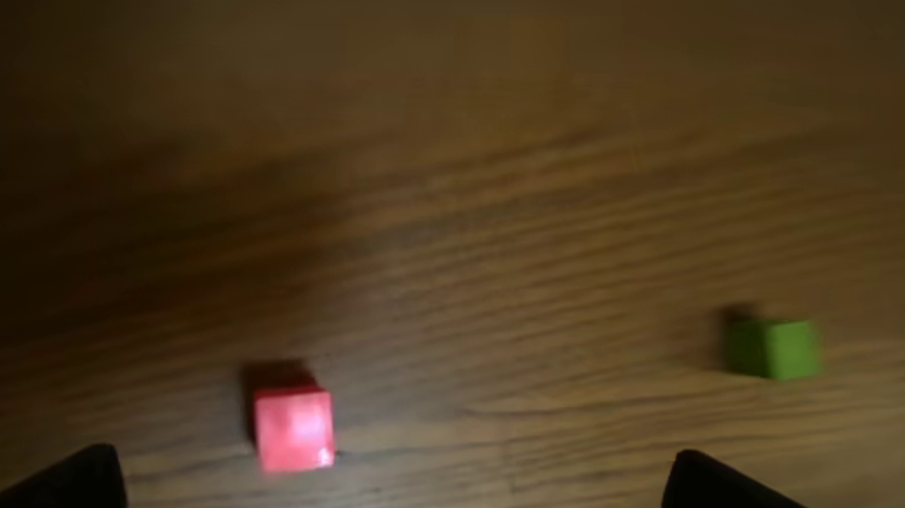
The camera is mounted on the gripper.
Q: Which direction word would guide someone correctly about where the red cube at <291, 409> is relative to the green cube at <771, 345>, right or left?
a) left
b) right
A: a) left
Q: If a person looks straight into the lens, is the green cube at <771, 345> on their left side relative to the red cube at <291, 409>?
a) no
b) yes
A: b) yes
